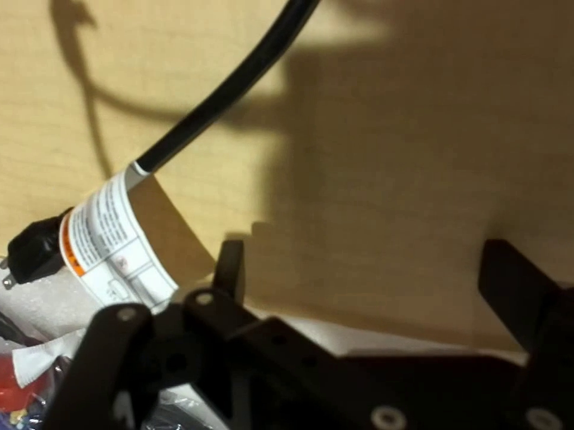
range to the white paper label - 0.173 meters
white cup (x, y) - Not in view
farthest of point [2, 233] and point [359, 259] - Point [2, 233]
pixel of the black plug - [36, 251]
